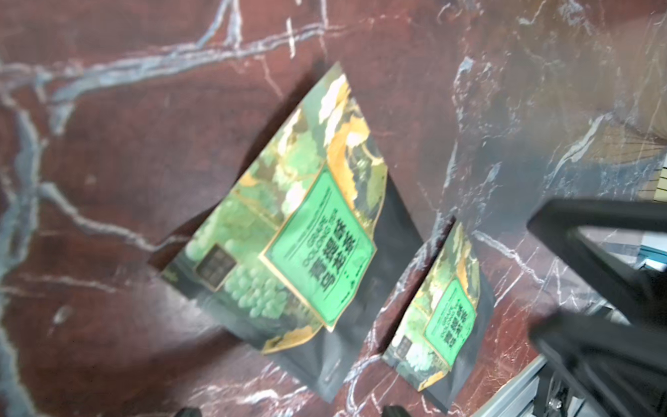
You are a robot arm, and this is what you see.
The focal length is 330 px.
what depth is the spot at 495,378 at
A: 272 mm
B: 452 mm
A
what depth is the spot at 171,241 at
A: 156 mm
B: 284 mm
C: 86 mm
C
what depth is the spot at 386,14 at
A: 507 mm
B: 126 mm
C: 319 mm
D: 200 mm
B
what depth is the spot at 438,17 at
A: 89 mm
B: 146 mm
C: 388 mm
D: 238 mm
B
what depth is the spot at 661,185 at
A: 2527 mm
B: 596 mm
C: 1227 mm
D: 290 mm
B
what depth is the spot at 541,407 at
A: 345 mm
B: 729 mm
A
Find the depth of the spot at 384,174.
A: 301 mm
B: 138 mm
B
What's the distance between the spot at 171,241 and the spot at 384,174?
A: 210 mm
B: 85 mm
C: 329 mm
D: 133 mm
B
